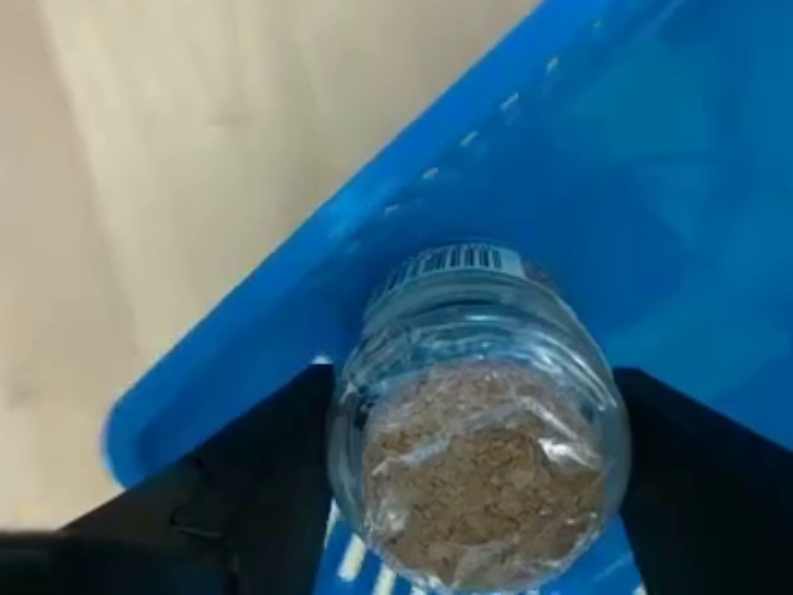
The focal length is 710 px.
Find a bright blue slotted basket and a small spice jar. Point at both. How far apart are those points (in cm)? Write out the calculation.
Bright blue slotted basket: at (767, 136), depth ≈ 12.7 cm
Small spice jar: at (476, 423), depth ≈ 8.2 cm
Difference across the image ≈ 7.2 cm
Depth difference = 12.7 - 8.2 = 4.5 cm
Total distance = √(difference across the image² + depth difference²) = √(7.2² + 4.5²) = 8.5 cm
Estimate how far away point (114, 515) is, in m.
0.06
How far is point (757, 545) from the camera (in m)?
0.07
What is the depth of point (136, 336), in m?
0.15
